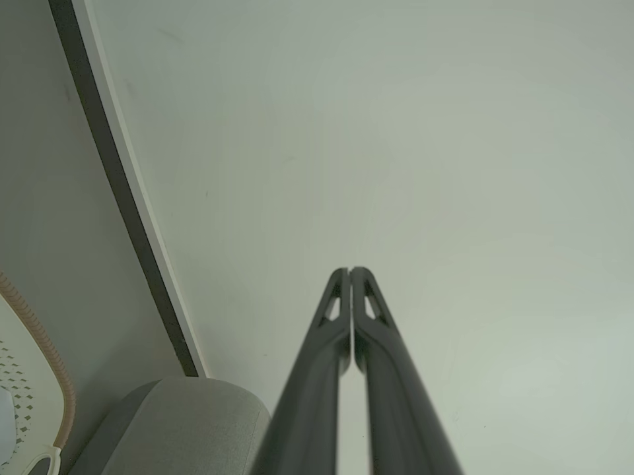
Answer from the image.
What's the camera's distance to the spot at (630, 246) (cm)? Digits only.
63.3

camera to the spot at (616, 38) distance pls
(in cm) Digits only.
47.3

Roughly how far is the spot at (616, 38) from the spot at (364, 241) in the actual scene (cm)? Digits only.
55.7

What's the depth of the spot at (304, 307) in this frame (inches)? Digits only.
32.3

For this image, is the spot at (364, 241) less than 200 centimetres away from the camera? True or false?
true

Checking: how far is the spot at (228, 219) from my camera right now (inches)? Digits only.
28.2

